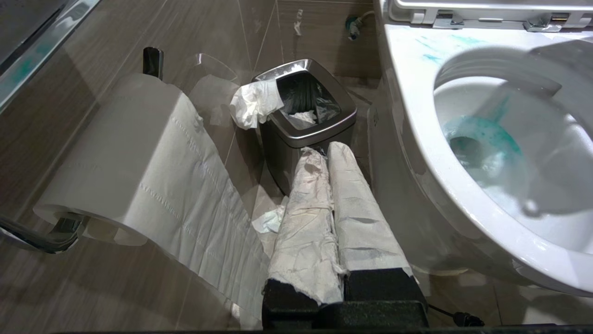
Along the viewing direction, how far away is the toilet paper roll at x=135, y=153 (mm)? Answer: The distance between the camera and the toilet paper roll at x=135, y=153 comes out to 180 mm.
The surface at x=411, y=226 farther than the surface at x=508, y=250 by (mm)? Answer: Depth-wise, the surface at x=411, y=226 exceeds the surface at x=508, y=250 by 358 mm.
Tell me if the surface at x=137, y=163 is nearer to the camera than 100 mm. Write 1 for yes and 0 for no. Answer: 0
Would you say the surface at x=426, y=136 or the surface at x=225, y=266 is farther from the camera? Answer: When the surface at x=426, y=136 and the surface at x=225, y=266 are compared by camera distance, the farther is the surface at x=426, y=136.
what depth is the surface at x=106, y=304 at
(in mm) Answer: The distance from the camera to the surface at x=106, y=304 is 286 mm.
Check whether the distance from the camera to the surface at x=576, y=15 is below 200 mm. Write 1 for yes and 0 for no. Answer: 0
